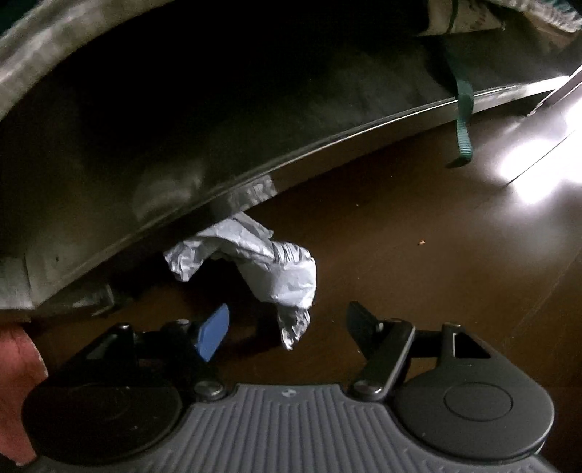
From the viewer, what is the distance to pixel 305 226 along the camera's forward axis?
208mm

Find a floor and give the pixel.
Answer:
[539,166]

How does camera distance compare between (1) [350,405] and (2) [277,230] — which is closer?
(1) [350,405]

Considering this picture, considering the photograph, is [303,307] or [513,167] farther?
[513,167]

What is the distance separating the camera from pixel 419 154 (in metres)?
0.218

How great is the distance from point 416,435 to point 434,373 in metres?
0.026

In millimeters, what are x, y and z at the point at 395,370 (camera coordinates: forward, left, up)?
(65, -30, -35)

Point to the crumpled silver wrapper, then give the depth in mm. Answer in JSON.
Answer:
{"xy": [276, 271], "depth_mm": 148}

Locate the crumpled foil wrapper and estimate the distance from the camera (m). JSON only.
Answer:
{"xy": [261, 254], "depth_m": 0.144}

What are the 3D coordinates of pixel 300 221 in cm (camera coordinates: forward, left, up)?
(20.9, -1.1, 1.7)

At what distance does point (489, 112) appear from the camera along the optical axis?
22.9 centimetres

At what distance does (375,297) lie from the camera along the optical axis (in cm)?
20.0

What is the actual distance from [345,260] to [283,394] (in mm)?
156

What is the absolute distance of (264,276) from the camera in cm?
14.8

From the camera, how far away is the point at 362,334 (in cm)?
11.4

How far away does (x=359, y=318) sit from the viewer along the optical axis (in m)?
0.119

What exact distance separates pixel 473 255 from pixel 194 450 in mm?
252

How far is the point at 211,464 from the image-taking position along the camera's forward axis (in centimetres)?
3.7

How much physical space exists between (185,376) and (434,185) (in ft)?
0.772

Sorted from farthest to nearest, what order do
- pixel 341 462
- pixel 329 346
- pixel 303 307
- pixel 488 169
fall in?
pixel 488 169, pixel 329 346, pixel 303 307, pixel 341 462
